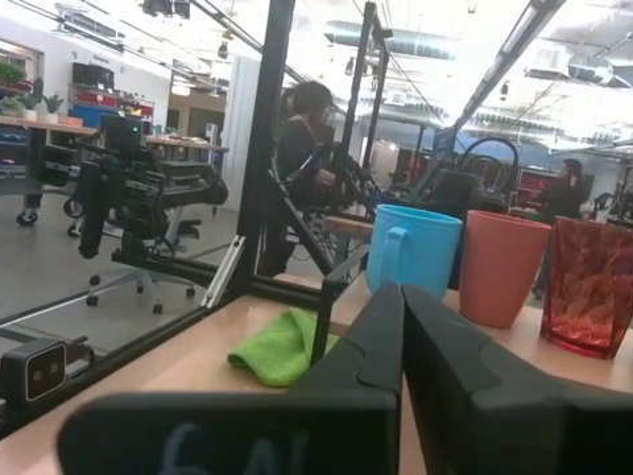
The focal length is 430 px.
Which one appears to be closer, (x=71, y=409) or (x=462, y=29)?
(x=71, y=409)

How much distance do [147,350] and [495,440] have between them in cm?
57.9

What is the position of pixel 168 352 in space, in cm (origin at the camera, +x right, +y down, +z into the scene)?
(-18.8, 14.7, 56.2)

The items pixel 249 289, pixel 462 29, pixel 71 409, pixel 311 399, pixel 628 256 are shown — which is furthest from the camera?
pixel 462 29

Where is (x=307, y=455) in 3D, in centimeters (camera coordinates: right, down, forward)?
(-0.1, 1.9, 3.7)

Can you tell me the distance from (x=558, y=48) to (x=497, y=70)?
29.01 inches

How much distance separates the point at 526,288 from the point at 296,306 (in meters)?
0.475

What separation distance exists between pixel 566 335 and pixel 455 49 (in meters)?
4.863

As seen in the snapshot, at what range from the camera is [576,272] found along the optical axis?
1.198 ft

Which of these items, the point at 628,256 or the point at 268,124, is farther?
the point at 268,124

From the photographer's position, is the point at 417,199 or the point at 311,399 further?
the point at 417,199

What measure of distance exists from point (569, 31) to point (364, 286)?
17.160 feet

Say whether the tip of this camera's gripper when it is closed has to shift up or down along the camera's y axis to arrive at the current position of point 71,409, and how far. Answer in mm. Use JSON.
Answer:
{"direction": "down", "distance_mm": 143}

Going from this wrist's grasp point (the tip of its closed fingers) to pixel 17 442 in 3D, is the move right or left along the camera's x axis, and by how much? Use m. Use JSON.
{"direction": "left", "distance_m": 0.263}

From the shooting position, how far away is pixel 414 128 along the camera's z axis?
4694 millimetres

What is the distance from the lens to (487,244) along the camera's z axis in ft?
1.291

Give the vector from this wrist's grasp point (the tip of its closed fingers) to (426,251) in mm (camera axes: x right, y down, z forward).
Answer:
(80, -6, 274)

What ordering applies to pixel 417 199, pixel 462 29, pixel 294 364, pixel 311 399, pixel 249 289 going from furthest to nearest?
pixel 462 29
pixel 249 289
pixel 417 199
pixel 294 364
pixel 311 399

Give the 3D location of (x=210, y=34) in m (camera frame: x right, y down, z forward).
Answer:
(-1.190, -2.290, 4.945)

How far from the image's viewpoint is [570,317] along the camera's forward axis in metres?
0.371

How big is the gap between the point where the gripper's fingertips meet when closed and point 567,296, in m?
0.338

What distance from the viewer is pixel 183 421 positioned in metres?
0.036

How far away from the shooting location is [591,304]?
36.3 cm

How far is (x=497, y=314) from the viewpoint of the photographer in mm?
401

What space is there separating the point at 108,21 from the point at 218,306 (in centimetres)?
519.2

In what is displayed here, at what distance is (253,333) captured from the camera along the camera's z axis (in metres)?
0.663

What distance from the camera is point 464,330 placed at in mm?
75
